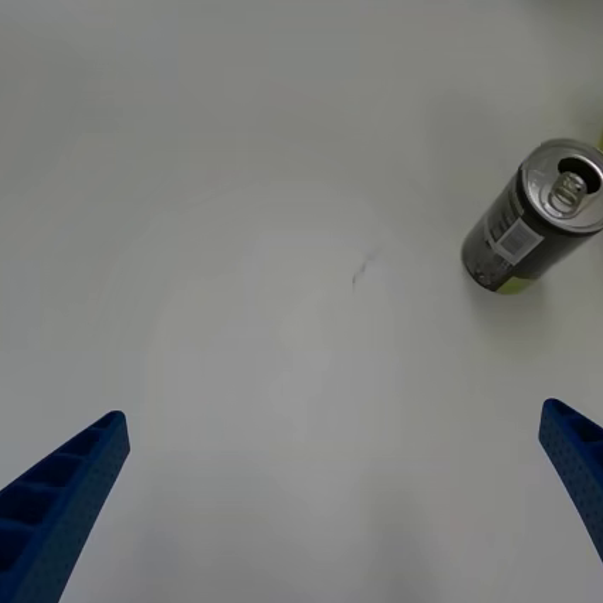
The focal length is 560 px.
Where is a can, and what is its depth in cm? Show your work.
Location: (559, 196)
Edges: (511, 178), (567, 252)
Size in the image = √((567 − 511)² + (252 − 178)²) = 93 px
Actual size ≈ 4.8 cm
Distance = focal length × actual size / size in the image = 560 × 4.8 / 93 = 28.9 cm
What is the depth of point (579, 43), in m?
0.441
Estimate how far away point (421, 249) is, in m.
0.360
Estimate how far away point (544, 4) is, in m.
0.452
